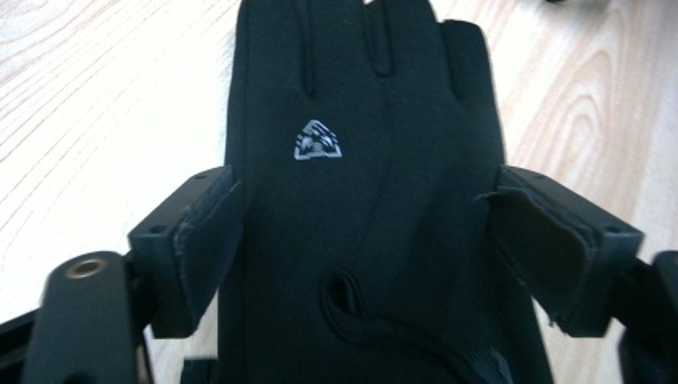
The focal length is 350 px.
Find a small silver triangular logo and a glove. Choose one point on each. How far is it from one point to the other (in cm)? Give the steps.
Small silver triangular logo: pixel (319, 141), depth ≈ 13.2 cm
Glove: pixel (360, 199), depth ≈ 12.3 cm
Offset in the image plane ≈ 2.6 cm
Depth offset = 13.2 − 12.3 = 0.9 cm
Straight-line distance = √(offset in the image plane² + depth offset²) = √(2.6² + 0.9²) = 2.8 cm
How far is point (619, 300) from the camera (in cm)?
6.6
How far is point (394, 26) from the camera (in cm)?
16.6
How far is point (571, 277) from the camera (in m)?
0.071
